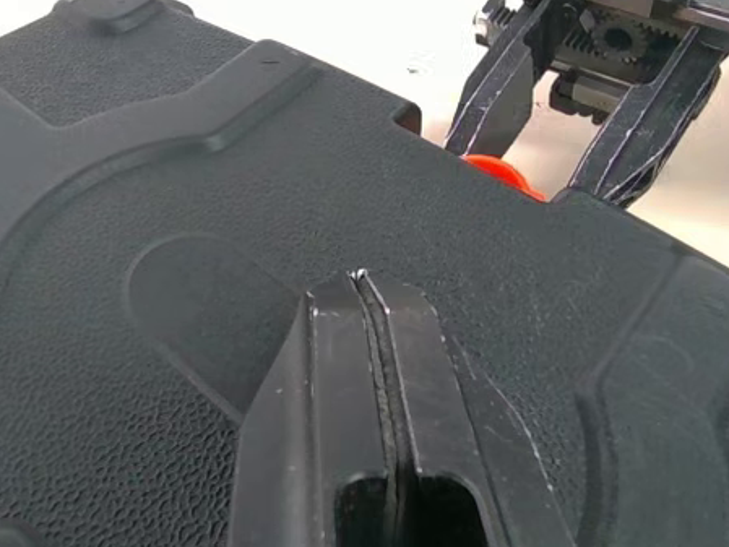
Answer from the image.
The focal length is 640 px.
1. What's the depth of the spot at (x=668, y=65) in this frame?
Approx. 17.1cm
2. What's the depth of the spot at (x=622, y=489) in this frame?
Approx. 10.2cm
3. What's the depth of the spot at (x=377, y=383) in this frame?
Approx. 6.8cm
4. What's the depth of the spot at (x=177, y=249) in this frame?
Approx. 12.5cm
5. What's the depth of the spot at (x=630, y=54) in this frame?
Approx. 18.6cm
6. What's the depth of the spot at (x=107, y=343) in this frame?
Approx. 11.0cm
